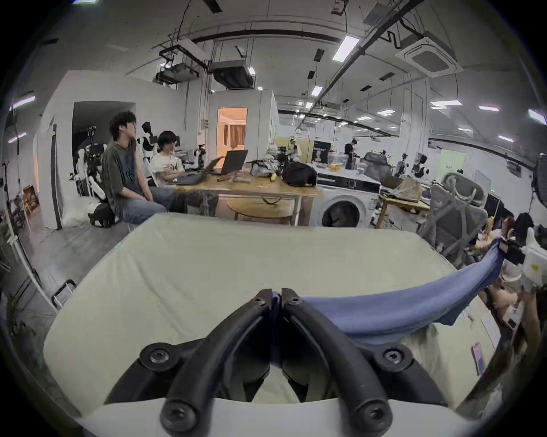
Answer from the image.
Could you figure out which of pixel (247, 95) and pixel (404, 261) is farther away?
pixel (247, 95)
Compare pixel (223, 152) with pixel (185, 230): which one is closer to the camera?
pixel (185, 230)
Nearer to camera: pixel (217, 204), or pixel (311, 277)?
pixel (311, 277)
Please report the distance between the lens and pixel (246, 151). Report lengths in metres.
1.38m
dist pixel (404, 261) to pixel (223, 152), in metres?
6.36m
